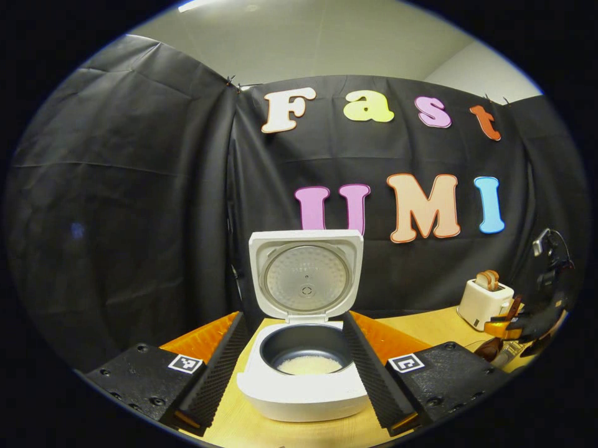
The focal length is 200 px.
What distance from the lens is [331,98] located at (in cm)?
76.9

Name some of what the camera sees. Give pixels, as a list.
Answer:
- white rice cooker [304,380]

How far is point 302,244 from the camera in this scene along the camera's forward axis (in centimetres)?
39.3

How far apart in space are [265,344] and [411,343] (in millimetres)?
362

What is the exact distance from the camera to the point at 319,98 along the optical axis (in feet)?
2.589

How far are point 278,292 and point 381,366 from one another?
0.391 metres

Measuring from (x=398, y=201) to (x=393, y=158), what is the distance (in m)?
0.205

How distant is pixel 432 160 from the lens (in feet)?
2.146

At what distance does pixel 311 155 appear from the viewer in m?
0.809

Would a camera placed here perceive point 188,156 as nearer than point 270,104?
Yes

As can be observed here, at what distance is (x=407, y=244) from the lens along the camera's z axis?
27.82 inches

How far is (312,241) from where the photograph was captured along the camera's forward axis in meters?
0.388

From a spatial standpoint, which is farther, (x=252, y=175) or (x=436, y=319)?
(x=252, y=175)

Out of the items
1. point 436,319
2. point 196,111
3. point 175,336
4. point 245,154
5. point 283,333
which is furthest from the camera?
point 245,154

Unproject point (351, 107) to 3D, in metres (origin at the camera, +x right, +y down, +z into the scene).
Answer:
(0.243, -0.598, 0.739)

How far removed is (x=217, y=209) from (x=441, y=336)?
0.997m

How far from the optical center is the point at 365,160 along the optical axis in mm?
738

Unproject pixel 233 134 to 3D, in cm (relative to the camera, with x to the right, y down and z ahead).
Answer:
(-30.8, -48.8, 82.3)
